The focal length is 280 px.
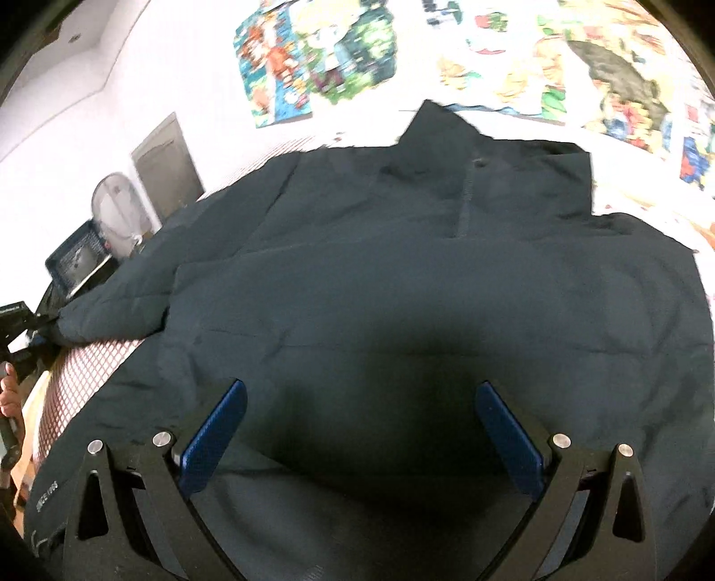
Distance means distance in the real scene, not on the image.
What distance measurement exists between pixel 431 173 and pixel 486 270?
0.496 feet

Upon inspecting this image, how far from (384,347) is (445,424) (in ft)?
0.171

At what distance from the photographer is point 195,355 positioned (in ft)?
0.586

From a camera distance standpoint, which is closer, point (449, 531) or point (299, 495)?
point (449, 531)

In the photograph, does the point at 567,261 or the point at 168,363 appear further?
the point at 168,363

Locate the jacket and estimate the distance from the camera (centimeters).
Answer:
(402, 291), 16.0 centimeters

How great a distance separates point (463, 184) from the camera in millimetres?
253

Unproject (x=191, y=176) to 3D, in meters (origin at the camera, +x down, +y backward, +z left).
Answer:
(-0.600, -1.049, 0.801)

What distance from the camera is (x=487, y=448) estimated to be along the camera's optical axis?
0.103 m

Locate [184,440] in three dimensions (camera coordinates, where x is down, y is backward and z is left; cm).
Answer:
(4.2, -6.4, 5.3)

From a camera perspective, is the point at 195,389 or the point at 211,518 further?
the point at 195,389

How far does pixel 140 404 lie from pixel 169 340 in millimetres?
64

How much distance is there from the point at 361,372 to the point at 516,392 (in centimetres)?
8.0

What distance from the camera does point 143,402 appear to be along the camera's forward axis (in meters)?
0.159

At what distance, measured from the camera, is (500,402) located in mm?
88

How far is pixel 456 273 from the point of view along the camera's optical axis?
0.539 feet

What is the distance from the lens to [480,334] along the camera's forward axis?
0.138 meters

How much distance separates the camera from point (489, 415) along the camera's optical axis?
0.095m
